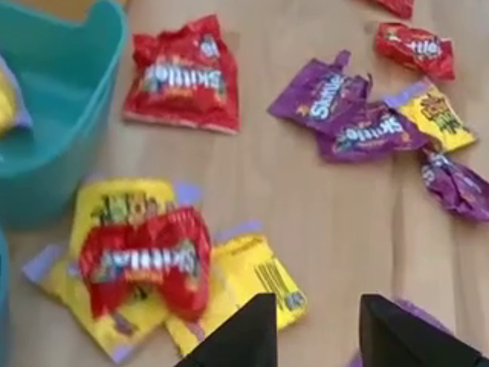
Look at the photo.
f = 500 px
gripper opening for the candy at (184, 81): 7.6 cm.
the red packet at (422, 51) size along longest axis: 7.7 cm.
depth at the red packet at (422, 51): 46.1 cm.
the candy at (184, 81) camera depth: 35.5 cm.
